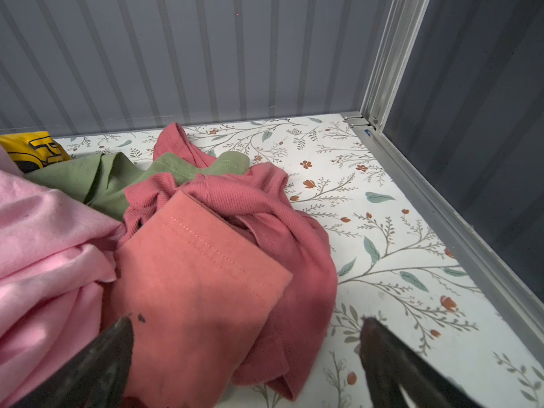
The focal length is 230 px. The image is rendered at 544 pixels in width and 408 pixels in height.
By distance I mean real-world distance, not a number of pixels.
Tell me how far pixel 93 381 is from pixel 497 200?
385 mm

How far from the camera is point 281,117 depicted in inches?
18.52

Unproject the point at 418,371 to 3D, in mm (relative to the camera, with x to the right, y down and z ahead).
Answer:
(42, 46, 73)

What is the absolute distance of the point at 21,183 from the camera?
15.5 cm

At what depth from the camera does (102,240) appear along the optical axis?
0.167m

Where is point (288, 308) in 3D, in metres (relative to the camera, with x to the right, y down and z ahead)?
(0.010, 0.065, 0.157)

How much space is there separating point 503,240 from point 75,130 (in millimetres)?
684

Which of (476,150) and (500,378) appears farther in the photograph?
(476,150)

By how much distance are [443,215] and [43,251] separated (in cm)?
38.6

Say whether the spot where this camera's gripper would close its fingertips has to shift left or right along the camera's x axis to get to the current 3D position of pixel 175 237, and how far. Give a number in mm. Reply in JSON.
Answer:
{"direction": "left", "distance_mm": 48}

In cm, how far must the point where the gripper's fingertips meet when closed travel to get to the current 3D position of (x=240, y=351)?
4.5

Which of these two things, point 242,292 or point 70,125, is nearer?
point 242,292

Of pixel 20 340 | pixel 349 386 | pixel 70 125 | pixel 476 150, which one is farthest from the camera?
pixel 70 125

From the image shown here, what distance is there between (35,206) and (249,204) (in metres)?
0.148

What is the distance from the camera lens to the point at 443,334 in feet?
0.626

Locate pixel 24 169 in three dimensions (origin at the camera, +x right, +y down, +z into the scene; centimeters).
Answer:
(-25.5, -3.3, 20.8)

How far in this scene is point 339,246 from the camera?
240mm

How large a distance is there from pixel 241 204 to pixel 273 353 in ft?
0.281

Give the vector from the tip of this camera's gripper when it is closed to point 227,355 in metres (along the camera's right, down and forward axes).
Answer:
(-0.014, 0.031, 0.033)

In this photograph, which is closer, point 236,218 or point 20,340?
point 20,340

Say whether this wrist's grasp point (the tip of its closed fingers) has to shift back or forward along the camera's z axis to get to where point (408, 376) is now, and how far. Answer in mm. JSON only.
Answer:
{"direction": "back", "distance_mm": 19}

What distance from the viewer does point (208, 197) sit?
14.9 cm

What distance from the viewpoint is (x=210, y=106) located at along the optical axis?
43.0cm

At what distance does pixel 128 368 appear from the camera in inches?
3.30

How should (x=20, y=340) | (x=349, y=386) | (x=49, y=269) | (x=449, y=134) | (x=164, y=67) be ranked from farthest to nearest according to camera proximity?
(x=164, y=67) → (x=449, y=134) → (x=349, y=386) → (x=49, y=269) → (x=20, y=340)

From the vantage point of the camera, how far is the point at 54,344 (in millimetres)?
95

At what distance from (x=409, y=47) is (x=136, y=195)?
1.496 ft
